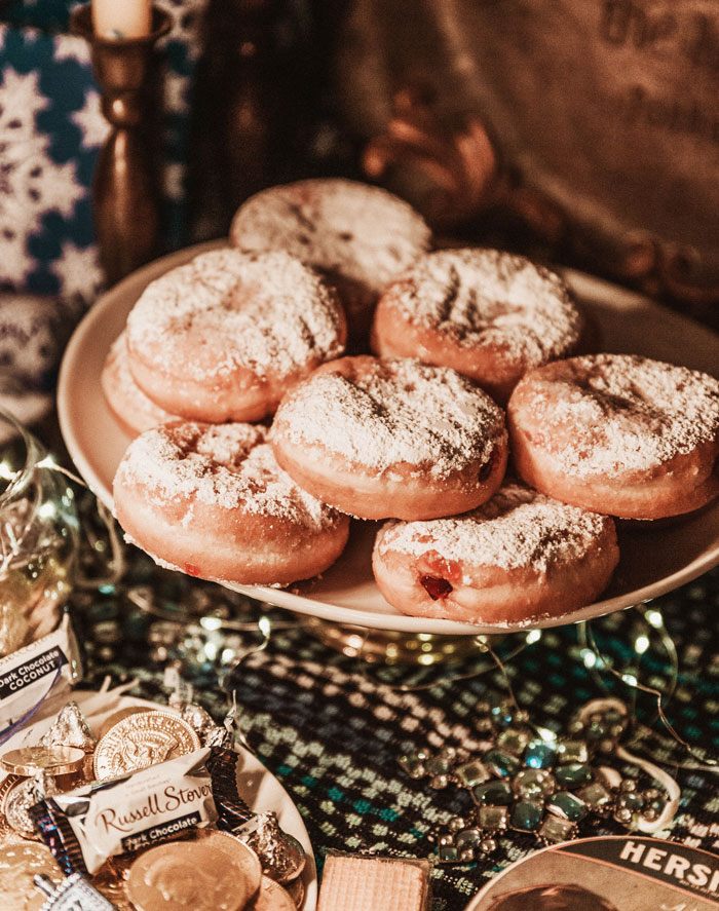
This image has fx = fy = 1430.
How long is the jelly donut at [497, 561]? Answer in inches. Use a full sentence.
Measured along its longest side, the jelly donut at [497, 561] is about 3.5 inches.
What would a ruler say the gold foil chocolate coin at [143, 743] is, lengthwise? Answer in inches. Use a full sentence.
The longest visible dimension of the gold foil chocolate coin at [143, 743] is 1.5 inches.
From where the camera stands, is the brass candlestick holder at [126, 145] or the jelly donut at [497, 561] closer? Use a full sentence.
The brass candlestick holder at [126, 145] and the jelly donut at [497, 561] differ in depth, and the closer of them is the jelly donut.
Give me the direct distance from the brass candlestick holder at [126, 145] to the gold foil chocolate coin at [143, 743]. Answer in inches. Use a full sentence.
Measured point to point, the brass candlestick holder at [126, 145] and the gold foil chocolate coin at [143, 743] are 11.2 inches apart.
